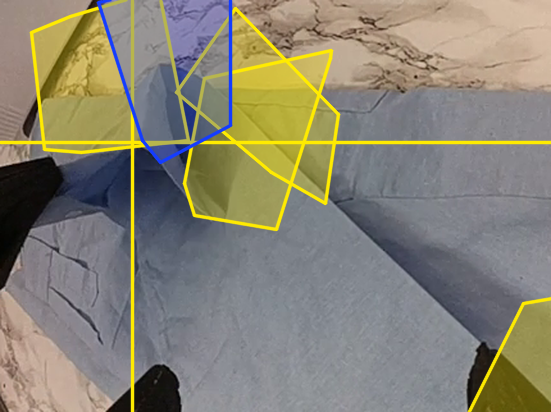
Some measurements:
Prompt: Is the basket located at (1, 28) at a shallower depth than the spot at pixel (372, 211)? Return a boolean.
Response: False

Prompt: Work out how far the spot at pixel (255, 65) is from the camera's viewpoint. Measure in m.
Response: 0.317

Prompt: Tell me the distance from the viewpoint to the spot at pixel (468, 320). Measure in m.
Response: 0.187

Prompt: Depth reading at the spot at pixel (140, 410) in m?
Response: 0.077

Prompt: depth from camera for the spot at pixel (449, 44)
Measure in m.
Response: 0.228

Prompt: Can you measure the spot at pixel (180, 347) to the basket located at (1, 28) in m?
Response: 0.445

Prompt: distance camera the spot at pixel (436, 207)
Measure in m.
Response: 0.212

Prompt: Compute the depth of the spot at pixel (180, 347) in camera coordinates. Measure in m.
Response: 0.283

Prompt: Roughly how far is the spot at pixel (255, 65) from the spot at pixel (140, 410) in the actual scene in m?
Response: 0.280

